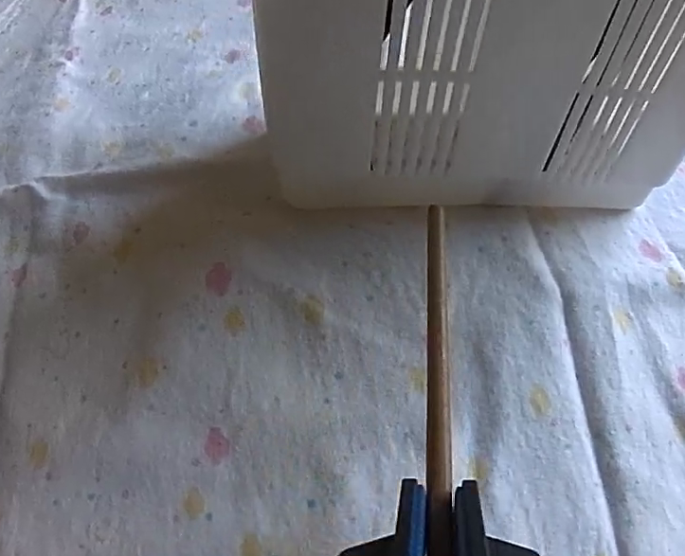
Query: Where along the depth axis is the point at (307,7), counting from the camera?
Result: approx. 0.124 m
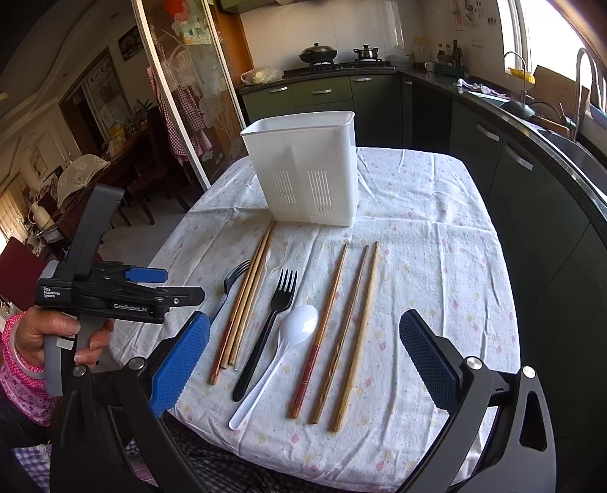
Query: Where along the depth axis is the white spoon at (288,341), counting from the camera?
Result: approx. 0.234 m
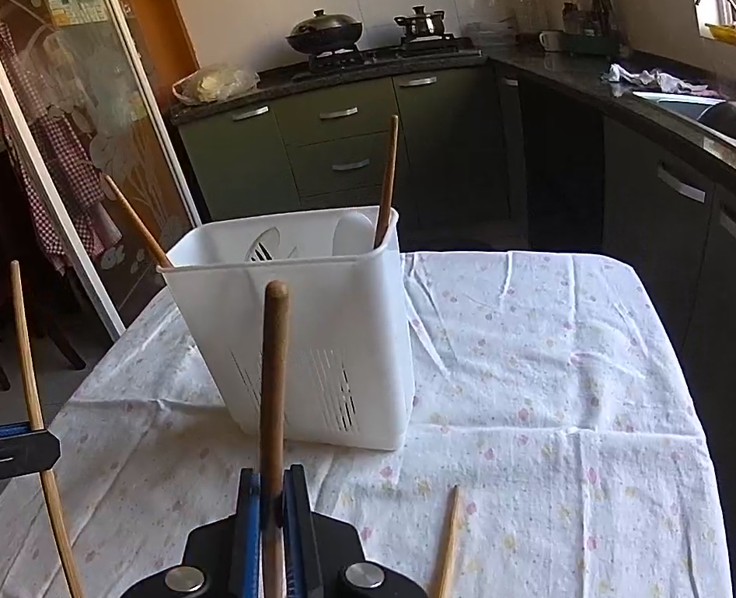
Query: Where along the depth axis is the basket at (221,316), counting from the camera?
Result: approx. 0.284 m
